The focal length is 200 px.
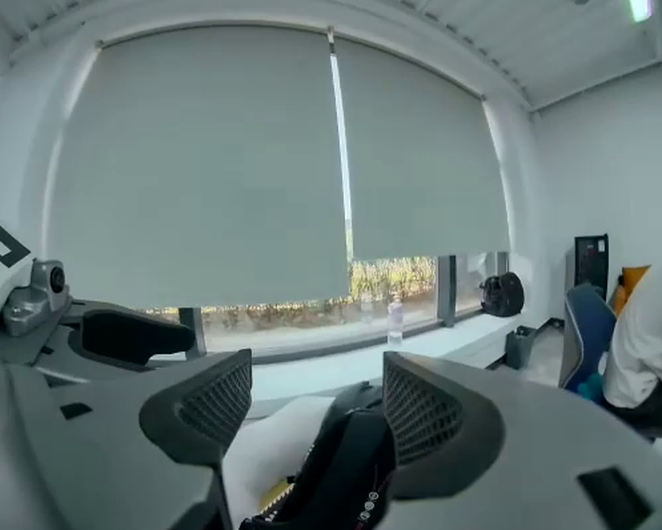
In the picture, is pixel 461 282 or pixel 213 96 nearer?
pixel 213 96

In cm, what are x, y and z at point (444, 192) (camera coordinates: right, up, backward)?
(86.1, 53.0, -136.9)

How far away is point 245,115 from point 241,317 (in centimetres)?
115.8

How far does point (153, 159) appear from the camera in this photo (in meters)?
0.734

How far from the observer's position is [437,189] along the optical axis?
1344mm

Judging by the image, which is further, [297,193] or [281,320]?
[281,320]

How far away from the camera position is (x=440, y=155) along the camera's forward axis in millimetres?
1353

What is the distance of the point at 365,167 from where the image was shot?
1129 mm

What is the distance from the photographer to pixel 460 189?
56.65 inches

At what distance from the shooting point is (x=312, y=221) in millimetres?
1037

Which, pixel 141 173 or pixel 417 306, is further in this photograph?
pixel 417 306

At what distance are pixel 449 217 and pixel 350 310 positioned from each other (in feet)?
3.293

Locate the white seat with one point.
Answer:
(267, 442)

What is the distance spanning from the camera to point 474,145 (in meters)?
1.533

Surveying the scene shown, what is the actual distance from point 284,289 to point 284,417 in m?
0.594

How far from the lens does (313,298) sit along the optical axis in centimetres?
105.9

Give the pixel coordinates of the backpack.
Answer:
(342, 496)

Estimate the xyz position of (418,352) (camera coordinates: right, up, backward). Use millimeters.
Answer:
(560, -555, -1198)

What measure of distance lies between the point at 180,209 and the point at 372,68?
1.653 metres
